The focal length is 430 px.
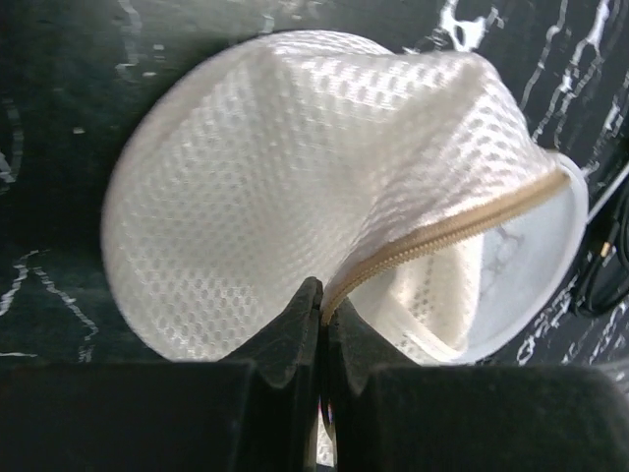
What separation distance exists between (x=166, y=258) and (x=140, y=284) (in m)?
0.015

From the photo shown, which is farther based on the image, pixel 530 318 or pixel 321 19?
pixel 530 318

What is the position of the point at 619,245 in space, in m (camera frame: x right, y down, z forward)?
(0.251, 0.008, 0.336)

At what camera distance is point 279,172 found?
160mm

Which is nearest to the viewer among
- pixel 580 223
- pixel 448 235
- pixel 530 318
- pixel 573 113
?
pixel 448 235

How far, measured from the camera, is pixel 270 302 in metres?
0.182

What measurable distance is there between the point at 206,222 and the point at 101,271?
0.044 metres

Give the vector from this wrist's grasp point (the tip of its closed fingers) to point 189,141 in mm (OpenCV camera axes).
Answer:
(-47, -53, 2)

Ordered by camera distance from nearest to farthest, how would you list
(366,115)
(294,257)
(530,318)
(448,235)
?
(448,235) → (366,115) → (294,257) → (530,318)

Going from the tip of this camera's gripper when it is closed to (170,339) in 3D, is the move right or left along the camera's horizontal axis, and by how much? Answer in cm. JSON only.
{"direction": "left", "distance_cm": 6.5}

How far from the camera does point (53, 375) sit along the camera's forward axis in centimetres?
3.4

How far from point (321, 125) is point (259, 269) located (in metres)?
0.066

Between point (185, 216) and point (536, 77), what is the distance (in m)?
0.198

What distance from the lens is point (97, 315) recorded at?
6.80 inches

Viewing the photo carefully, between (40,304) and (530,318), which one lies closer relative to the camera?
(40,304)

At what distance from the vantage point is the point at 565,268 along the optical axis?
12.81 inches

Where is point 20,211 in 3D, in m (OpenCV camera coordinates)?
(-0.098, -0.008, 0.144)

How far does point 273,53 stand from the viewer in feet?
0.471

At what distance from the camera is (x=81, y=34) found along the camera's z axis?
13.0 cm

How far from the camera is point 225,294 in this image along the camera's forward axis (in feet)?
0.595

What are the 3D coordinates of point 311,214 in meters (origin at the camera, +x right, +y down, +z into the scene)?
(-0.001, -0.008, 0.165)

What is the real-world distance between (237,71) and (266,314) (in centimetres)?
9.8

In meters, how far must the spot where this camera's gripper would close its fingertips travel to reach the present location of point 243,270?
0.044

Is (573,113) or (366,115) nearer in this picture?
(366,115)

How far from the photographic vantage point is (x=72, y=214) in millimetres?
151

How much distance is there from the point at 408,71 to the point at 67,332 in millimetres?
162

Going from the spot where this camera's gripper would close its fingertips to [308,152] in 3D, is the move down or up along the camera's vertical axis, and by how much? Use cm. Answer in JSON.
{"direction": "up", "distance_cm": 4.9}
